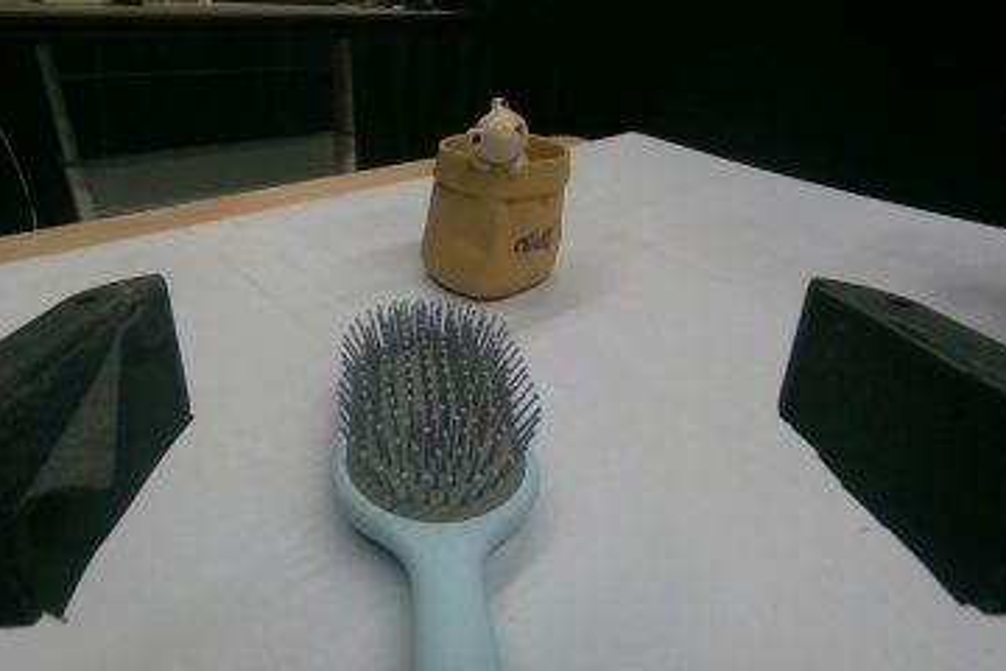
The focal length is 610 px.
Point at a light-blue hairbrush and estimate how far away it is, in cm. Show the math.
Location: (440, 448)
Opposite edges: (332, 481), (539, 489)
Size in the image = sqrt((539 - 332)^2 + (489 - 481)^2) = 207 px
Actual size ≈ 6.7 cm
Depth = focal length * actual size / size in the image = 610 * 6.7 / 207 = 19.7 cm
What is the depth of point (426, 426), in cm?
19.5
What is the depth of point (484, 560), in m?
0.178
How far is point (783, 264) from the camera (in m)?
0.418
